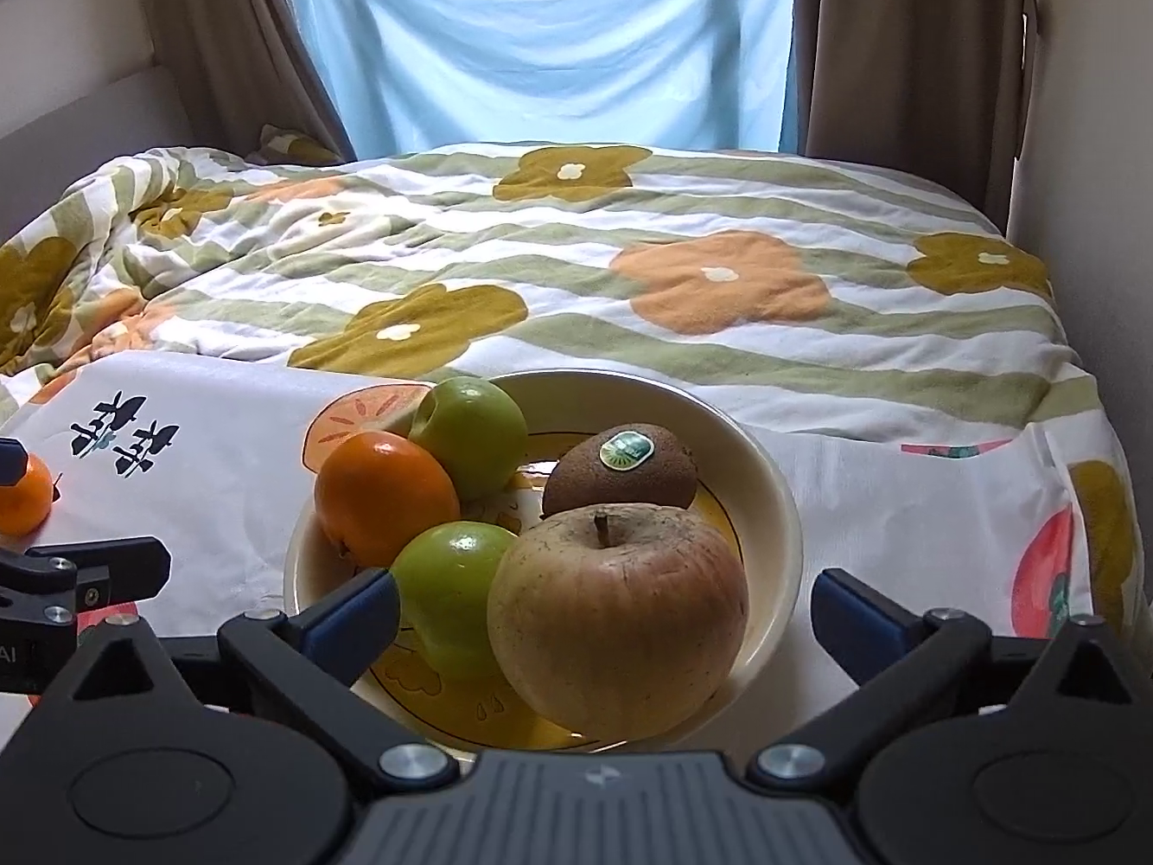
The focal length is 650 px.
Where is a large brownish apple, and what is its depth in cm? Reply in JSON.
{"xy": [617, 610], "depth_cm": 15.0}
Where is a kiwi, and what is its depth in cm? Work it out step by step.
Position in the image: (636, 462)
Endpoints: (551, 473), (693, 463)
Span in pixels = √((693 - 551)² + (473 - 463)²) = 142 px
True span ≈ 5.7 cm
Distance from the camera = focal length · true span / span in pixels = 650 · 5.7 / 142 = 26.1 cm
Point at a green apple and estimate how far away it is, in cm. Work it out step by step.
Position in the image: (468, 423)
Endpoints: (433, 387), (510, 477)
Span in pixels = √((510 - 433)² + (477 - 387)²) = 118 px
True span ≈ 5.1 cm
Distance from the camera = focal length · true span / span in pixels = 650 · 5.1 / 118 = 28.1 cm
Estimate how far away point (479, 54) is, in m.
1.403
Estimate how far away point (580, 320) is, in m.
0.739
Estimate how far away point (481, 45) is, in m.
1.387
